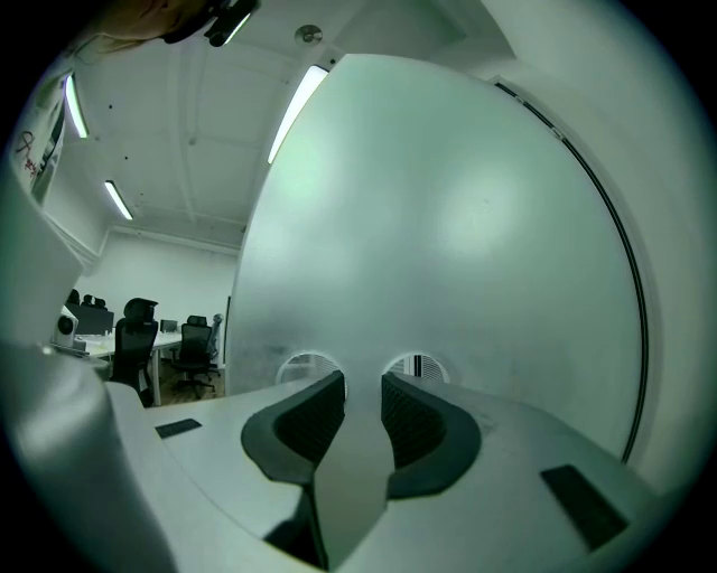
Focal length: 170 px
Estimate the camera's range to the spot at column 255, row 181. A rough figure will do. Reply in plain English.
I'd say 249 centimeters.

Can you tell me which is farther away, the spot at column 249, row 198 or the spot at column 268, row 143? Reply in plain English.
It would be the spot at column 249, row 198.

Roughly how far is the spot at column 255, row 181 from the spot at column 242, row 147 in the actual scene? A rough figure will do. Reply in plain English.
Straight line: 71 centimeters.

How much greater is the camera distance to the spot at column 245, row 171 than to the spot at column 242, row 147? A rough figure will do. Reply in plain English.
By about 42 centimeters.

